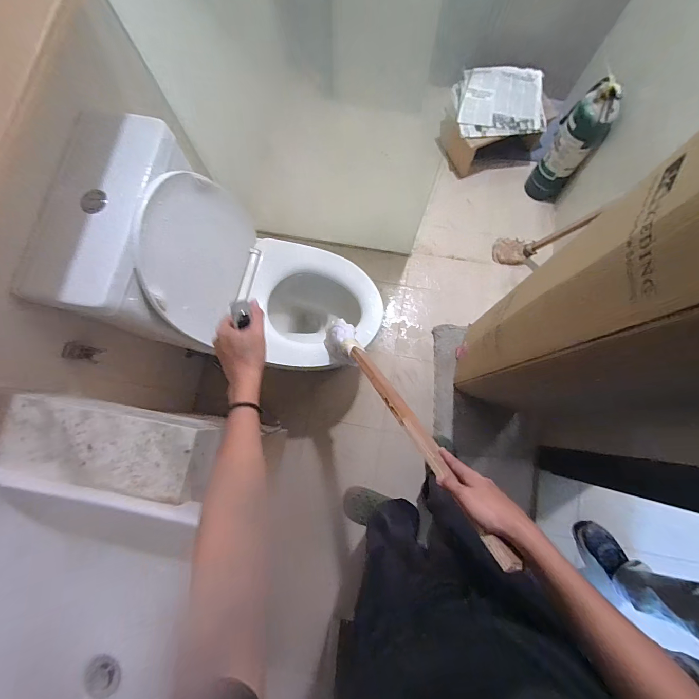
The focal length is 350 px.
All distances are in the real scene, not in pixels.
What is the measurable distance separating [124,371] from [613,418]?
4.150 feet

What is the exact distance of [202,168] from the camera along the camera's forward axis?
1137 millimetres

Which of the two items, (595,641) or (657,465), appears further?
(657,465)

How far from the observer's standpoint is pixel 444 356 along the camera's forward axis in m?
1.412

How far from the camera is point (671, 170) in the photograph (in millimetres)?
455

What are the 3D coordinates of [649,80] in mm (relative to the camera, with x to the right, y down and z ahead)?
(1045, -936, 1209)

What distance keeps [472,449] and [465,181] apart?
124.1cm

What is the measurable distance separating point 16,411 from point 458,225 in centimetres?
159.3

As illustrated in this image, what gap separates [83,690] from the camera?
52.9 centimetres

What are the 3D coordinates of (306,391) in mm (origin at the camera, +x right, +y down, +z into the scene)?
(-167, 163, 1338)

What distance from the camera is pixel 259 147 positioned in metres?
1.841

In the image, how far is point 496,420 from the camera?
1340 millimetres

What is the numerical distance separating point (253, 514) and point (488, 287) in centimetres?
135.3

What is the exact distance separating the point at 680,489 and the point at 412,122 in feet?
5.744

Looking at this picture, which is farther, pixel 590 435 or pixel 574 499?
pixel 574 499

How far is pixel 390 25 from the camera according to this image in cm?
149.8

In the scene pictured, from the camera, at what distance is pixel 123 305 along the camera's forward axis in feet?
2.135

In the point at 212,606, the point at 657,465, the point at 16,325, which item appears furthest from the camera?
the point at 657,465

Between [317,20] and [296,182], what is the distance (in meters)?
0.684

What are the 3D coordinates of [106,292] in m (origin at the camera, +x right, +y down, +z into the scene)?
(-0.435, -0.102, 0.622)

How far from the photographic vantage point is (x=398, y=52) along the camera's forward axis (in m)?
1.557

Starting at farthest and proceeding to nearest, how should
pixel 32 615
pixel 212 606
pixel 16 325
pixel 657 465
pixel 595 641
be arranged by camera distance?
pixel 657 465
pixel 16 325
pixel 32 615
pixel 595 641
pixel 212 606

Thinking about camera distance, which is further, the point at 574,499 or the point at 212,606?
the point at 574,499
